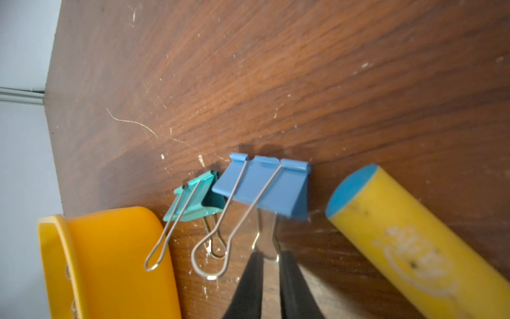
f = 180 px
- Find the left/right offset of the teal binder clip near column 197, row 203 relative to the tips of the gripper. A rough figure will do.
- Left by 0.04 m
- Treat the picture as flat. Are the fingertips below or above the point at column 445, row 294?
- Above
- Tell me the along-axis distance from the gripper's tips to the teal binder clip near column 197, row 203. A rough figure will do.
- 0.03 m
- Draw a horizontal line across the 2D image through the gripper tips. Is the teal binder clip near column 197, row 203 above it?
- Yes
